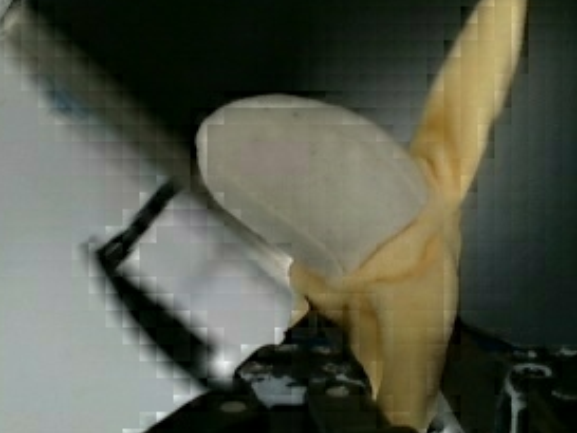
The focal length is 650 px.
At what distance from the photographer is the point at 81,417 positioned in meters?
0.466

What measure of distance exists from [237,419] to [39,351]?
412 millimetres

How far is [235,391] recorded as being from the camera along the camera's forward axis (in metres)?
0.112

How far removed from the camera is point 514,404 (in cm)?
12.5

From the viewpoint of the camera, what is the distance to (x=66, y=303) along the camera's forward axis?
47.0 centimetres

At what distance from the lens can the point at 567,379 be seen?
124 mm

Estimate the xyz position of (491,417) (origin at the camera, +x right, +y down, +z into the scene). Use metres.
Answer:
(0.041, 0.041, 0.135)

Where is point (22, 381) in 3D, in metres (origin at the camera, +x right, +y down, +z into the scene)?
(-0.195, 0.121, 0.471)

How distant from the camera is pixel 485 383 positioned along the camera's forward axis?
138 millimetres

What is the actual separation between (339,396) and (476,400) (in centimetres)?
4.5

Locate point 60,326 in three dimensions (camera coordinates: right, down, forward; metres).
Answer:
(-0.166, 0.080, 0.469)

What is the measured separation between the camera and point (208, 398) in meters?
0.107

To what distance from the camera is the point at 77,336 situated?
468 mm

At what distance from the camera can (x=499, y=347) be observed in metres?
0.141
